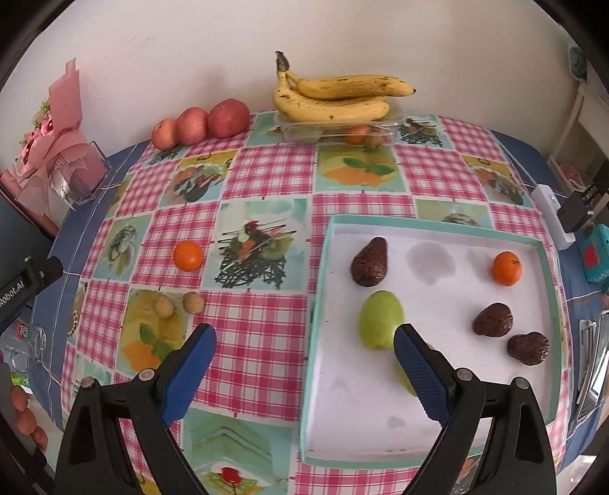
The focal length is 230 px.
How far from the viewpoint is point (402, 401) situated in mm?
165

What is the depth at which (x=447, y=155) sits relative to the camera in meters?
0.294

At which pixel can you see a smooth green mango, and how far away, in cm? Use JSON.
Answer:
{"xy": [381, 324], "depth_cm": 16.7}

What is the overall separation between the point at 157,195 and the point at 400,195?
1.188 ft

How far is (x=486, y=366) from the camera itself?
0.532 ft

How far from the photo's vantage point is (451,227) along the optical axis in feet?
0.689

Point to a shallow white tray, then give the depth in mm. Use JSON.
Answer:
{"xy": [367, 406], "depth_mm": 169}

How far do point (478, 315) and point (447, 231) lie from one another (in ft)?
0.309

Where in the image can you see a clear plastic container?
[338, 131]

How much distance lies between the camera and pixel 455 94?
0.970 ft

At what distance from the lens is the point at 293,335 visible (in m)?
0.209

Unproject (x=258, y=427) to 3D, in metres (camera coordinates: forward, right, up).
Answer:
(0.172, -0.041, -0.151)

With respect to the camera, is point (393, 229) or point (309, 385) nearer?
point (309, 385)

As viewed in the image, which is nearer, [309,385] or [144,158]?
[309,385]

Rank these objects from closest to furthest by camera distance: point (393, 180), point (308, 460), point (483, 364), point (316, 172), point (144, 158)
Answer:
point (308, 460) → point (483, 364) → point (393, 180) → point (316, 172) → point (144, 158)

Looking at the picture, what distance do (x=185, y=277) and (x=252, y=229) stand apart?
99 mm

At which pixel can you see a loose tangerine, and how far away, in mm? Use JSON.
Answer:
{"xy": [188, 256], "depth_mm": 233}

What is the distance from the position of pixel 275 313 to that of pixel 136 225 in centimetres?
27.5

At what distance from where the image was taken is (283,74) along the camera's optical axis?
0.838 feet

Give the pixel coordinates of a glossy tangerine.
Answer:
(506, 268)

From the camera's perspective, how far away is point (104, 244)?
300 millimetres

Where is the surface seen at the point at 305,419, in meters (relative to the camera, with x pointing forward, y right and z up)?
(0.154, 0.001, -0.124)
